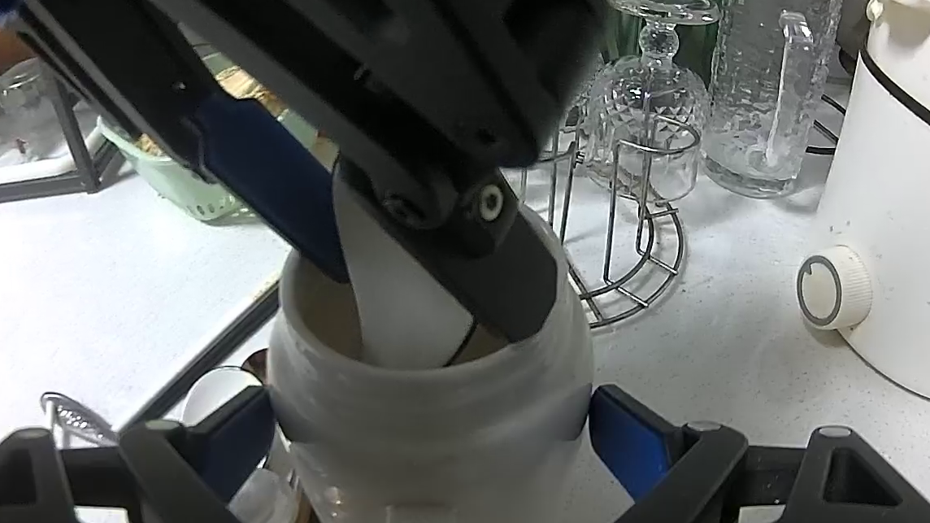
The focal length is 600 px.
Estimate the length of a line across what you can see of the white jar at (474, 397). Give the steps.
Real size ≈ 6.6 cm
Opposite edges: (279, 421), (591, 384)
Size in the image = √((591 − 279)² + (421 − 384)²) = 314 px
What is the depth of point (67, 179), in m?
0.399
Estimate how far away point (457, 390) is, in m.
0.112
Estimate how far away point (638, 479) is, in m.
0.102
